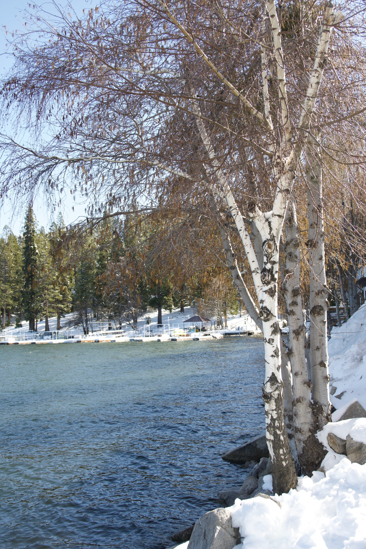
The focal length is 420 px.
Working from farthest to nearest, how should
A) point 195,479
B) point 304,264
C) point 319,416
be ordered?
point 195,479 → point 304,264 → point 319,416

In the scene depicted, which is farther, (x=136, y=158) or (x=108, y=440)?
(x=108, y=440)

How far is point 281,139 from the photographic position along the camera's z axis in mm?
4805

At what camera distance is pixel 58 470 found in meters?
9.45

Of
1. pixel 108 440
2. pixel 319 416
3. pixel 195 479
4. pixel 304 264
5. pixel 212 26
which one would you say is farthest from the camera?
pixel 108 440

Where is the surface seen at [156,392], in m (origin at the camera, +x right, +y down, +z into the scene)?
(-1.11, 5.01, 17.97)

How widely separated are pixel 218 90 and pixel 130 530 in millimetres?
6815

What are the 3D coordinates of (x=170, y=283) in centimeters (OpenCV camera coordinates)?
(-25, 17, 859)

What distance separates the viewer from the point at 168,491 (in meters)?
8.18

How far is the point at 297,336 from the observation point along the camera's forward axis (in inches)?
244

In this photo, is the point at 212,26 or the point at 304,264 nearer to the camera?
the point at 212,26

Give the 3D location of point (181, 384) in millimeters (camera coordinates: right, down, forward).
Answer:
(-81, 5128, 19703)

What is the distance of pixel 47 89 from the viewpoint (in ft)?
17.1

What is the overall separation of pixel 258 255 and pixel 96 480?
5916mm

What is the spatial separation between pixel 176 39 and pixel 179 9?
39cm

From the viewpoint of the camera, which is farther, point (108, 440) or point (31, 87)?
point (108, 440)

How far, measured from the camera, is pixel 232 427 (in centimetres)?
1200

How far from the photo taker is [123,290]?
21.7ft

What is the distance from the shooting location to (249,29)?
5090 millimetres

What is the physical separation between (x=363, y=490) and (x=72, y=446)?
27.8 ft

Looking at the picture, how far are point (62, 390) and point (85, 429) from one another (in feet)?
25.5

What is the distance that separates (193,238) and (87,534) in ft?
16.6

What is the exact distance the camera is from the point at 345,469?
505 centimetres
